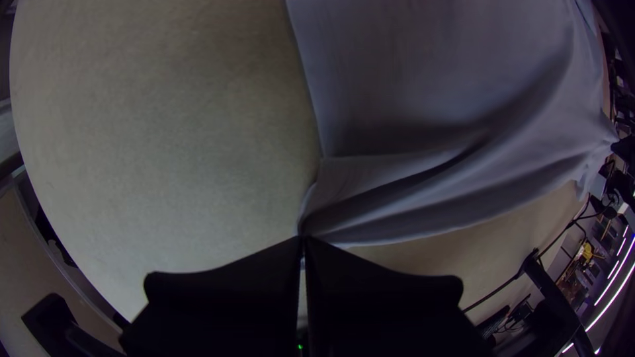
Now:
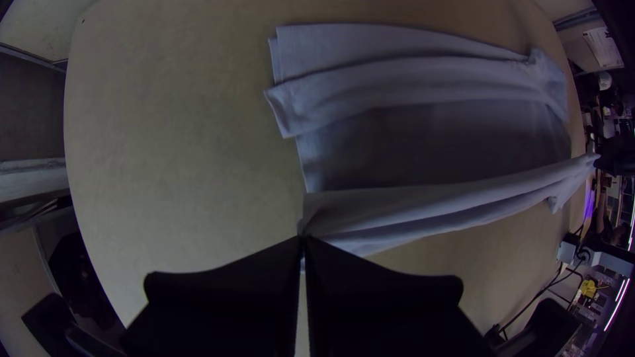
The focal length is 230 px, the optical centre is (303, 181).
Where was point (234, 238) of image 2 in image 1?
[153, 58]
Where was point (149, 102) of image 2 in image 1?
out of view
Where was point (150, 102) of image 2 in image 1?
out of view
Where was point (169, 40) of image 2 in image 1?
out of view
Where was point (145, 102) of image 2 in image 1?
out of view
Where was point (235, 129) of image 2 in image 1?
out of view
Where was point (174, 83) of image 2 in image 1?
out of view
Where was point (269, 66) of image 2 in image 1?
out of view
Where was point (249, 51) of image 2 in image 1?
out of view
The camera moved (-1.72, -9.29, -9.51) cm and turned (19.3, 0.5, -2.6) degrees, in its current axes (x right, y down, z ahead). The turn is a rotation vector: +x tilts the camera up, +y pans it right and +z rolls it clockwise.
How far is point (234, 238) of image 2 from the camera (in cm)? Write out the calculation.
Match in image 1: (153, 58)
Lens distortion: too large to triangulate
Depth by eye ≈ 20.6 cm
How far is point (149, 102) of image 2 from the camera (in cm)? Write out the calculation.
Match in image 1: out of view, so can't triangulate
Depth by eye ≈ 18.7 cm
